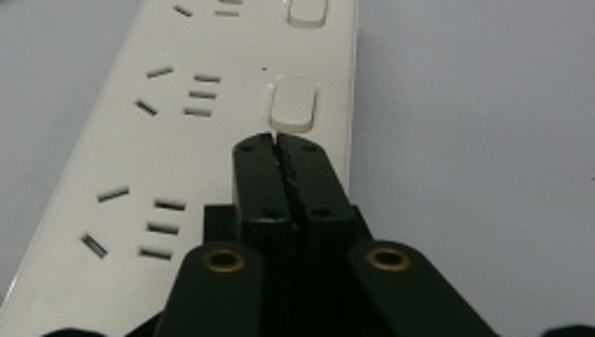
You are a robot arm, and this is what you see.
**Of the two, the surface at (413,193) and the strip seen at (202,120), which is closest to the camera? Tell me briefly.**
Looks like the strip seen at (202,120).

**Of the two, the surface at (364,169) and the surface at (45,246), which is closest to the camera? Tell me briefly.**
Looks like the surface at (45,246).

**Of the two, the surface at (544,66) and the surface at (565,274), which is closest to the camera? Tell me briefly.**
Looks like the surface at (565,274).

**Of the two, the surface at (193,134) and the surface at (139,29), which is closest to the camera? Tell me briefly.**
Looks like the surface at (193,134).

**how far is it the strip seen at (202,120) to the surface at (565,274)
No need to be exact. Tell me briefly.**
The distance is about 0.10 m.

